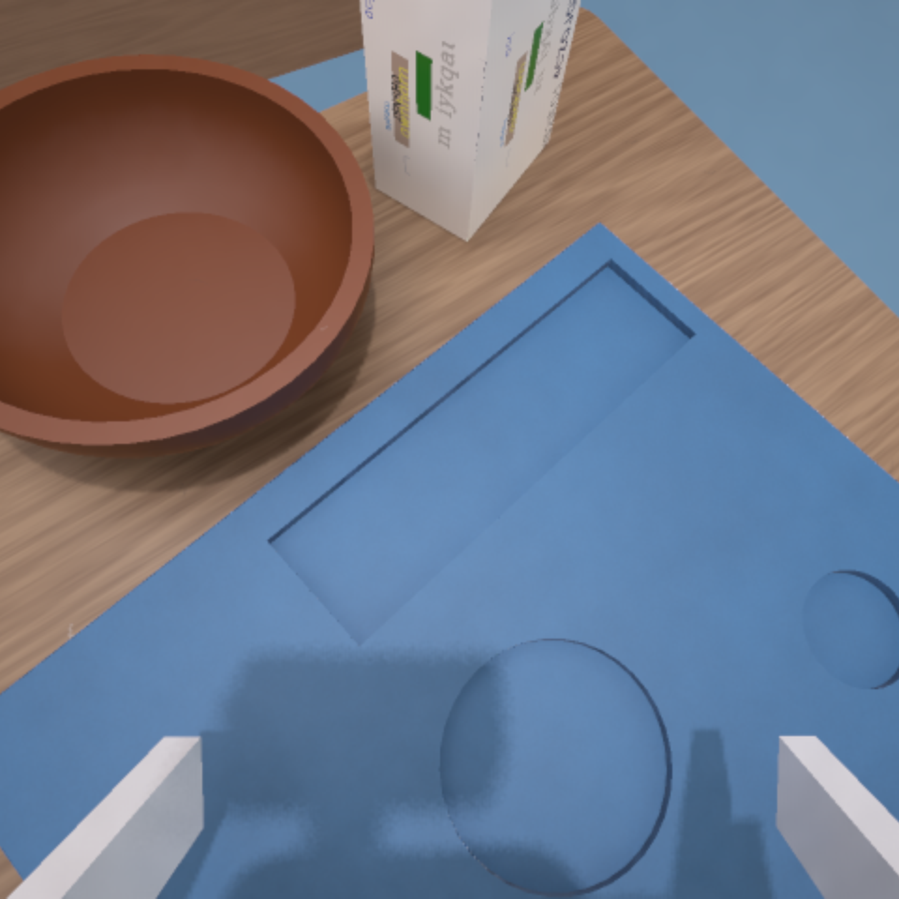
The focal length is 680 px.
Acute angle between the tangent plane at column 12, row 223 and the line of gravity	37 degrees
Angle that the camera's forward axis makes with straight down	21 degrees
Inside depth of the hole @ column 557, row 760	0.004 meters
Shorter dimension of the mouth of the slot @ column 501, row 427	0.032 meters
